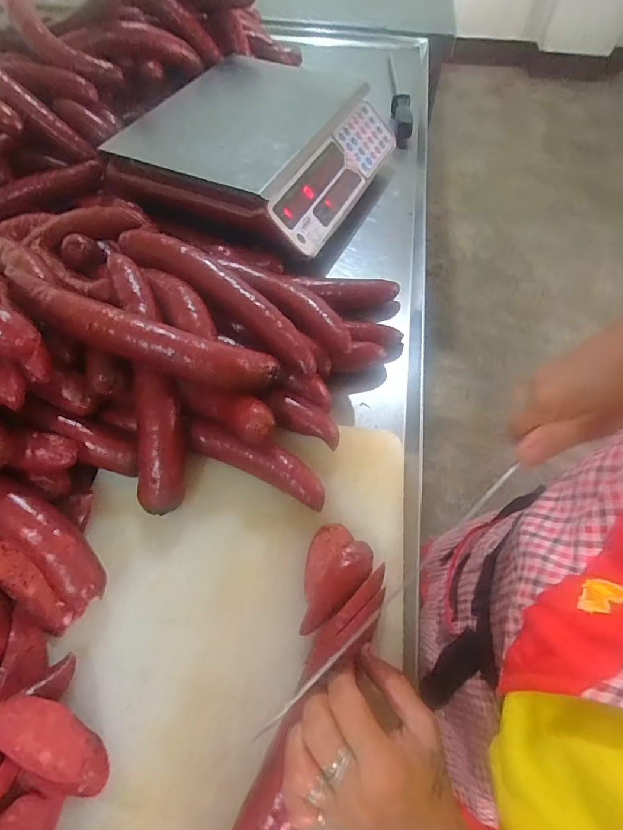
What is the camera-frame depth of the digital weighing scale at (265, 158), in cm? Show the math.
Edge pixels: (117, 132), (348, 216)
Real span parallel to the image plane ≈ 38.0 cm
Span in pixels = √((348 − 117)² + (216 − 132)²) = 246 px
Focal length ≈ 430 px
Depth = focal length × real span ÷ span in pixels = 430 × 38.0 ÷ 246 = 66.4 cm
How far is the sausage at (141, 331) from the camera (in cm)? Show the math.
Edge pixels: (12, 289), (273, 380)
Real span parallel to the image plane ≈ 25.5 cm
Span in pixels = √((273 − 12)² + (380 − 289)²) = 276 px
Depth = focal length × real span ÷ span in pixels = 430 × 25.5 ÷ 276 = 39.7 cm
